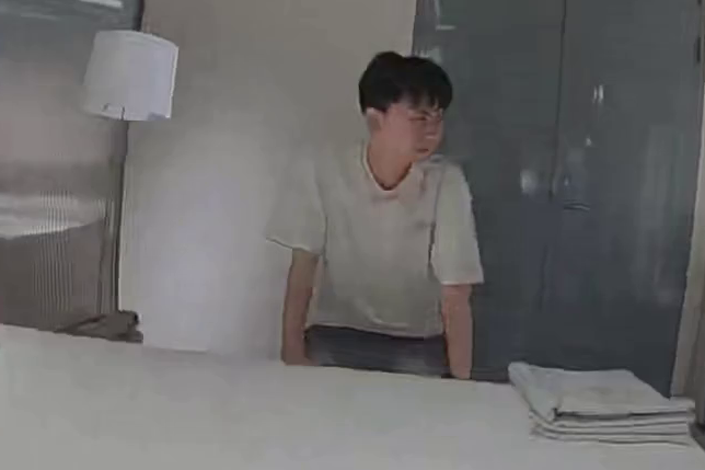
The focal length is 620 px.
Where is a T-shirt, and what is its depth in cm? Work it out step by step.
Position in the image: (391, 245)
Edges: (270, 223), (478, 254)
Span in the image = √((478 - 270)² + (254 - 223)²) = 210 px
Physical span ≈ 50.4 cm
Distance from the camera = focal length × physical span / span in the image = 620 × 50.4 / 210 = 148.8 cm
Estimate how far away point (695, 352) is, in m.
2.891
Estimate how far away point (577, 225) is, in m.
2.844
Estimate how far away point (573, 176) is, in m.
2.814
